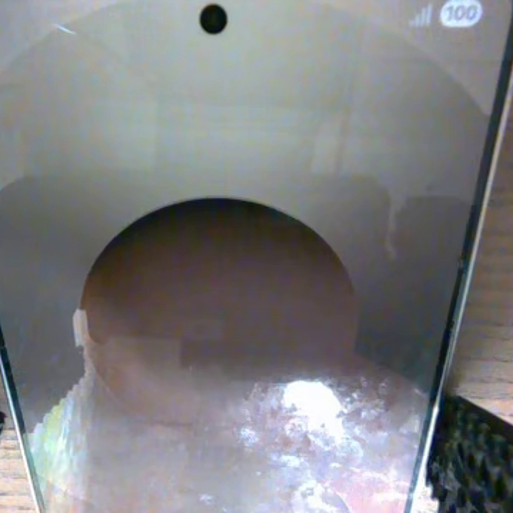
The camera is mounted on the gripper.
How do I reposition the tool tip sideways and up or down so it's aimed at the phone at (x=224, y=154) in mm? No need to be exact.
3 to the right, 55 up

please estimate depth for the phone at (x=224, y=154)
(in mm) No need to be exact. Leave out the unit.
70

